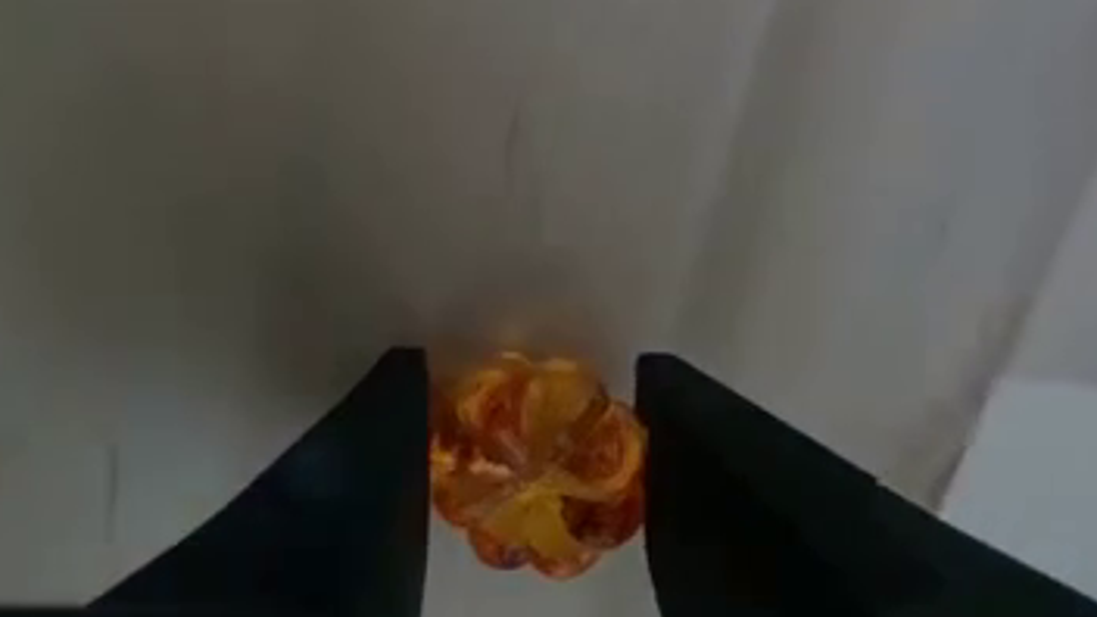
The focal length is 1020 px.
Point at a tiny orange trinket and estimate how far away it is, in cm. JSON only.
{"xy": [534, 462], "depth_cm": 9.6}
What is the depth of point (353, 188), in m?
0.093
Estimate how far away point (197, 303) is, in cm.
9.5
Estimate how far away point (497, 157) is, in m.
0.095
